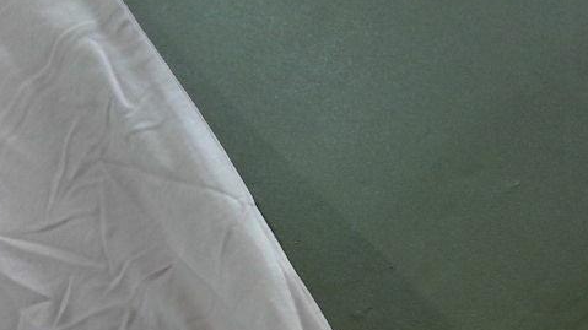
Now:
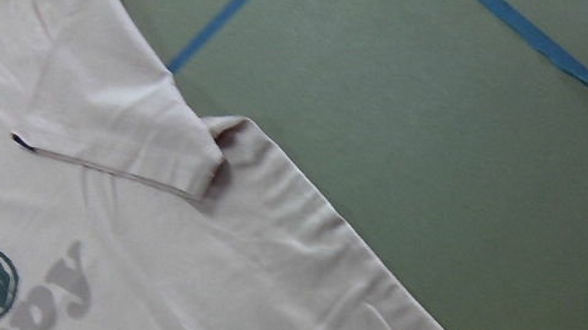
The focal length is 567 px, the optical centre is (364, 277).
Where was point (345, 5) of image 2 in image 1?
out of view
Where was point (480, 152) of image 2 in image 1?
out of view
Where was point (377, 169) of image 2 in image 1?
out of view
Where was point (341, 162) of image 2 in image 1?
out of view
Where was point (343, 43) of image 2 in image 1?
out of view
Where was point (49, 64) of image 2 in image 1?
out of view
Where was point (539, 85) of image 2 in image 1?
out of view
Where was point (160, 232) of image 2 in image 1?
out of view
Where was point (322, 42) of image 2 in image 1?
out of view
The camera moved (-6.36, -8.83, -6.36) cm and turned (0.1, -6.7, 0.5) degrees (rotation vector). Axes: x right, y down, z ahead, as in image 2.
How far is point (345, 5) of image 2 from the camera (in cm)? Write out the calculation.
In image 1: out of view, so can't triangulate
Estimated depth ~ 35.7 cm
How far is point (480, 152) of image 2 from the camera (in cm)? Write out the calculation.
In image 1: out of view, so can't triangulate
Estimated depth ~ 31.2 cm
